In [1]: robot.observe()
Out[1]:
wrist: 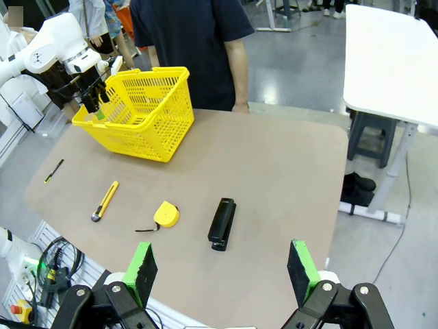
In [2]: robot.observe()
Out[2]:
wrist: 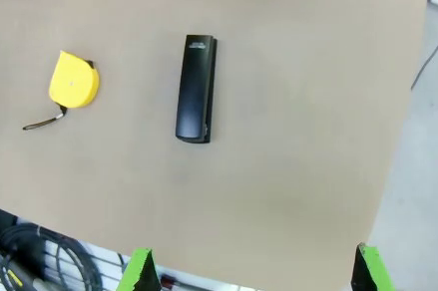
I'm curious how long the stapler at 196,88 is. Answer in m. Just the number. 0.112
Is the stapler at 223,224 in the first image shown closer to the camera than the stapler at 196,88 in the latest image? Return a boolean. False
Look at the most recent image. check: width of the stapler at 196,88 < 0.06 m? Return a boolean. True
